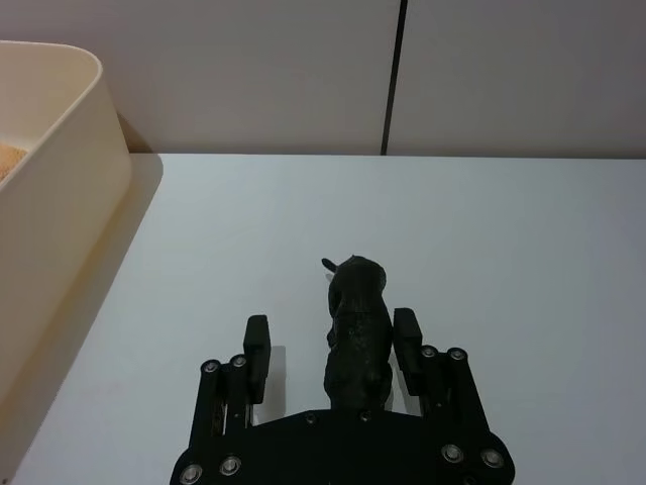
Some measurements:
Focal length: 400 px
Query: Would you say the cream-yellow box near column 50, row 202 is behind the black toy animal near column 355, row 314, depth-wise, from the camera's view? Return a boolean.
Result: true
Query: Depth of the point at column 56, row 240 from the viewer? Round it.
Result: approx. 19 centimeters
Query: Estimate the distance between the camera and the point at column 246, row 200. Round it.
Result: approx. 27 centimeters
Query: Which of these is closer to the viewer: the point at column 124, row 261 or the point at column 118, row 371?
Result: the point at column 118, row 371
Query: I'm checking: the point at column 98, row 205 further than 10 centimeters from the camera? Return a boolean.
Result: true
